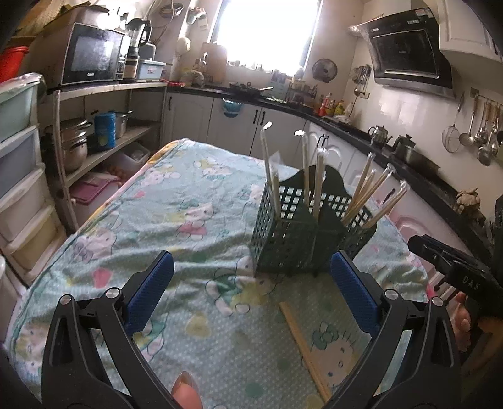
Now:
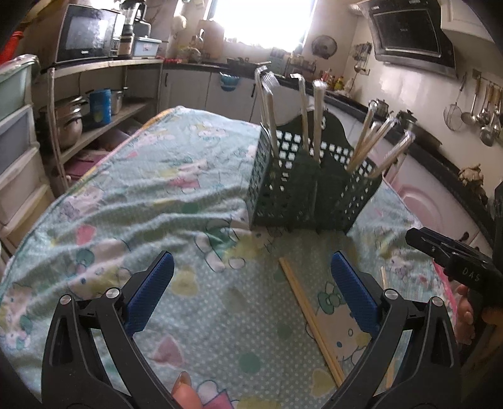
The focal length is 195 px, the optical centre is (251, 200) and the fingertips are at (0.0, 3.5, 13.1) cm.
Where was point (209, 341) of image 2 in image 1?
[220, 373]
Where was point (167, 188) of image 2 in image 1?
[176, 235]
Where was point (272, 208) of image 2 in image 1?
[274, 258]
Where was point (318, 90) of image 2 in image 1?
[321, 159]
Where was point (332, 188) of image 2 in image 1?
[329, 240]
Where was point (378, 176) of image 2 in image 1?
[373, 226]
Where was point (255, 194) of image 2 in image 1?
[259, 247]
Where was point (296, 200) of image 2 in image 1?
[297, 251]
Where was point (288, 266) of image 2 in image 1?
[287, 309]
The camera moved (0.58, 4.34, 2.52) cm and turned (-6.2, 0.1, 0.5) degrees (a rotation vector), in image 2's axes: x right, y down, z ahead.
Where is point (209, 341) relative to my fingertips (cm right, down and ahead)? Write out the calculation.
In image 1: (220, 373)
Lens distortion: too large to triangulate
Depth ~ 13.5 cm
Right of the camera ~ -3.6 cm
Down from the camera ~ 12.3 cm
From the fingertips = (right, down, depth) - fingertips = (-3.6, 12.3, 13.5) - (0.0, 3.5, 13.1) = (-3.6, 8.8, 0.4) cm
Would closing now pinch that exact spot? no
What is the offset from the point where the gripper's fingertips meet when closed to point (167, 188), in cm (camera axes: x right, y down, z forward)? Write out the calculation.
In image 1: (176, 235)
Lens distortion: too large to triangulate
Depth ~ 27.7 cm
Right of the camera ~ -12.7 cm
Down from the camera ~ -1.8 cm
From the fingertips = (right, down, depth) - fingertips = (-12.7, -1.8, 27.7) - (0.0, 3.5, 13.1) = (-12.7, -5.3, 14.6) cm
Would closing now pinch that exact spot? no
